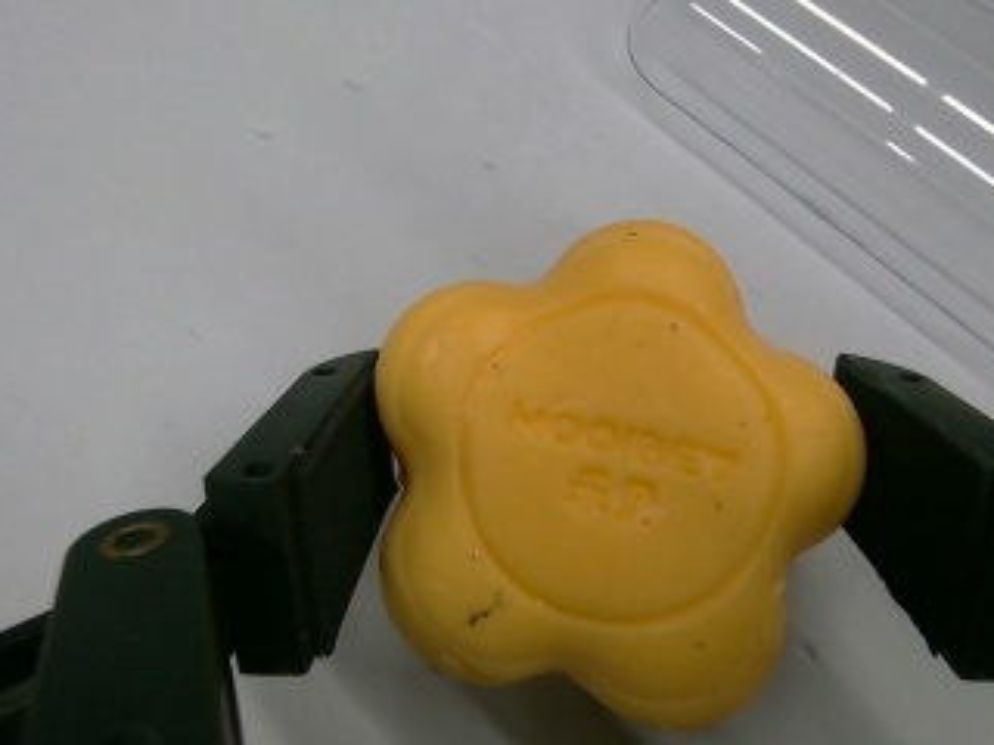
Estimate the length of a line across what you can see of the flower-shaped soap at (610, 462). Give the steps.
Actual size: about 5.3 cm
Endpoints: (561, 670), (667, 226)
Apparent size = sqrt((667 - 561)^2 + (670 - 226)^2) = 456 px
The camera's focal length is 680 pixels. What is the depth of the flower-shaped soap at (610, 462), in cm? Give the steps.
Distance from the camera = focal length * actual size / apparent size = 680 * 5.3 / 456 = 7.9 cm
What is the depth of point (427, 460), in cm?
8.2
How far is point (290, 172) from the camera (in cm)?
13.4
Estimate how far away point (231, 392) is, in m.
0.115
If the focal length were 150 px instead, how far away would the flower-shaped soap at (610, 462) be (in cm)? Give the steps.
Distance from the camera = focal length * actual size / apparent size = 150 * 5.3 / 456 = 1.7 cm
